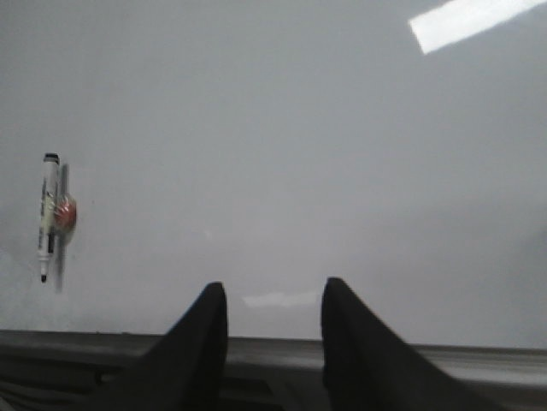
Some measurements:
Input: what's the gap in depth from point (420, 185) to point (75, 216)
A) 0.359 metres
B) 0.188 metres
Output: B)
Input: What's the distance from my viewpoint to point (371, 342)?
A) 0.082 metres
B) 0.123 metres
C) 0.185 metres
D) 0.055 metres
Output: A)
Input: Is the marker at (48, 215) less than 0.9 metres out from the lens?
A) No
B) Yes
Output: B)
